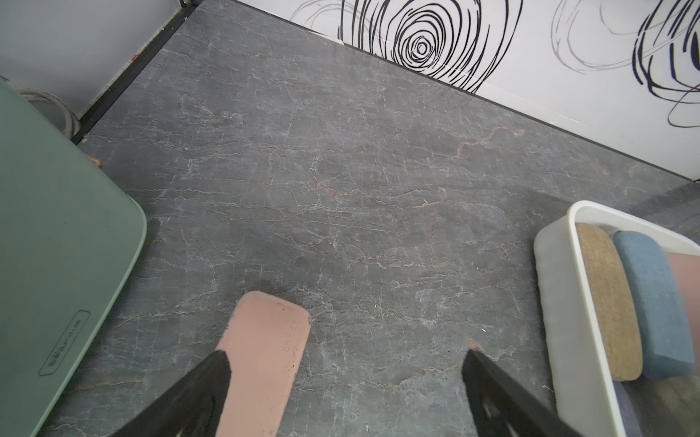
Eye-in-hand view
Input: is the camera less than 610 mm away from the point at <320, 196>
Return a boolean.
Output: true
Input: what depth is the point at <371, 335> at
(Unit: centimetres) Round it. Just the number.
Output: 26
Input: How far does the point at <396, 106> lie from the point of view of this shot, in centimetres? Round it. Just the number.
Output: 41
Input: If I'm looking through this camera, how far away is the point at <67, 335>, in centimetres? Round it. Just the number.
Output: 17
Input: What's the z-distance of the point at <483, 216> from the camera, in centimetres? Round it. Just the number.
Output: 36
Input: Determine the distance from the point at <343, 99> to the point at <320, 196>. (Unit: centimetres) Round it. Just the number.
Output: 18
